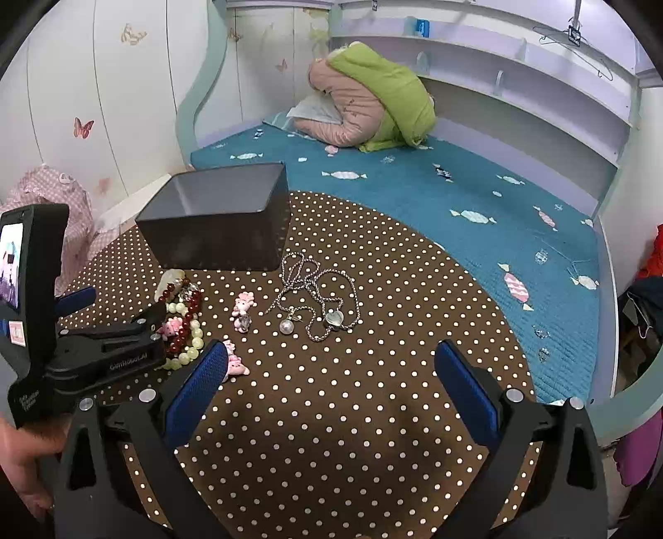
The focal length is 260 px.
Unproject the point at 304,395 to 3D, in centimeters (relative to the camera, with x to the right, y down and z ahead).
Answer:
(-1.9, 8.7, 16.3)

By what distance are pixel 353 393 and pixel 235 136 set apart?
1.537m

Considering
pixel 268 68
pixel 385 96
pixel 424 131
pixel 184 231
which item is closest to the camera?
pixel 184 231

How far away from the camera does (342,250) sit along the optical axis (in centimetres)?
25.9

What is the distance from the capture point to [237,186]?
21.9cm

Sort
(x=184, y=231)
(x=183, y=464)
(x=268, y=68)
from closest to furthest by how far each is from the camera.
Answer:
(x=183, y=464)
(x=184, y=231)
(x=268, y=68)

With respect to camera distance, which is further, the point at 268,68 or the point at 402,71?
the point at 268,68

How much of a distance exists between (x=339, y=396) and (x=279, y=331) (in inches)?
2.77

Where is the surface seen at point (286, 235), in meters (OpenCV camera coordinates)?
(-0.048, -0.037, 0.274)

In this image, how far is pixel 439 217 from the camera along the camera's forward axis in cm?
76.5

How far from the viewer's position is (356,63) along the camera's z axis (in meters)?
0.923

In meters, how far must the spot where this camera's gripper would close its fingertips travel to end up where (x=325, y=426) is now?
0.070

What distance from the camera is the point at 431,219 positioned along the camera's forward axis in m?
0.756

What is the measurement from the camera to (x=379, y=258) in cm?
25.0

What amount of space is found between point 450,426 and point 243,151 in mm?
1333

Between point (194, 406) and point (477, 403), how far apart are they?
9.9 cm

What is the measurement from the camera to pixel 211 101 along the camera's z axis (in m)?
1.088

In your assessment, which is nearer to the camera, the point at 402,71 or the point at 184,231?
the point at 184,231

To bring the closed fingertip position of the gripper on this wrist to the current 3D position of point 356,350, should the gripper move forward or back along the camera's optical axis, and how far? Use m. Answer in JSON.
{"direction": "forward", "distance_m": 0.057}

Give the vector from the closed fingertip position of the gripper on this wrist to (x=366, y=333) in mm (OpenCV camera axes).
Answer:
(26, 13, 66)

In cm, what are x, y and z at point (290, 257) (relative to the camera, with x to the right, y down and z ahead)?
(-4.1, -1.3, 25.4)

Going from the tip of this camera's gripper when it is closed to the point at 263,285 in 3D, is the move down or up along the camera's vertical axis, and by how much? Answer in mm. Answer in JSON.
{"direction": "up", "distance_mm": 23}

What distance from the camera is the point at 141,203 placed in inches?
37.36

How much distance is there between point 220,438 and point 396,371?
0.446 ft

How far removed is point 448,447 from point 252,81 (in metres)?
1.722

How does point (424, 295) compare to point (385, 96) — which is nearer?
point (424, 295)

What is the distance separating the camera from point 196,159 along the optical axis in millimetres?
1135
